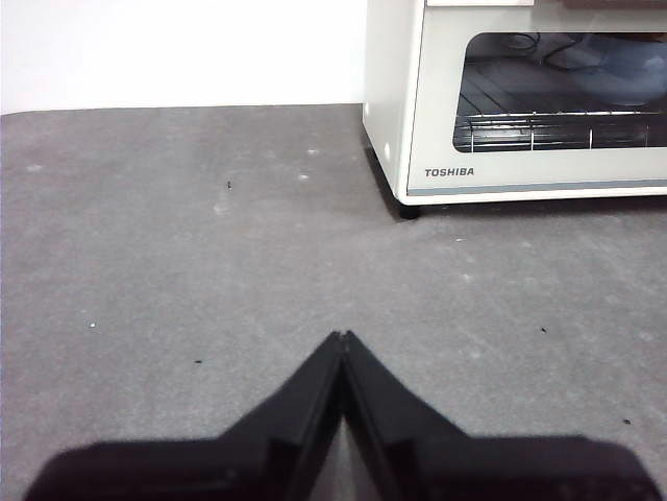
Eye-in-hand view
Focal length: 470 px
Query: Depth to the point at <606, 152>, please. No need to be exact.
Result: 16 inches
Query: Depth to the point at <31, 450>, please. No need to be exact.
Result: 9 inches
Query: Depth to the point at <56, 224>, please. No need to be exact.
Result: 16 inches
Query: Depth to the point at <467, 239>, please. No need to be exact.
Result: 16 inches
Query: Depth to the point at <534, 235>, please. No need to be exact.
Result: 16 inches
